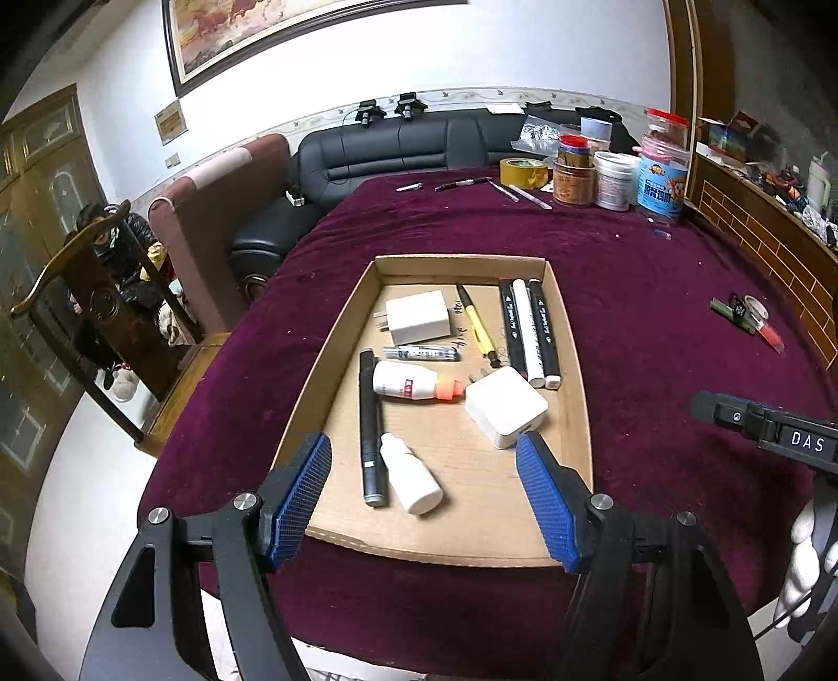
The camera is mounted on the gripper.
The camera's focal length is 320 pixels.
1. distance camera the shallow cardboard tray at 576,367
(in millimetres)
Estimated at 223mm.
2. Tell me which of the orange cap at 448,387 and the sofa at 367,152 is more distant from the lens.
The sofa is farther.
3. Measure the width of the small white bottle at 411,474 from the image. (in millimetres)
I'd say 26mm.
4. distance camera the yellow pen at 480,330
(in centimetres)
Its depth is about 30cm.
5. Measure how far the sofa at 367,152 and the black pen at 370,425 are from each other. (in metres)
Around 1.52m.
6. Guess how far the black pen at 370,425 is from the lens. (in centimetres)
Looks like 24cm.
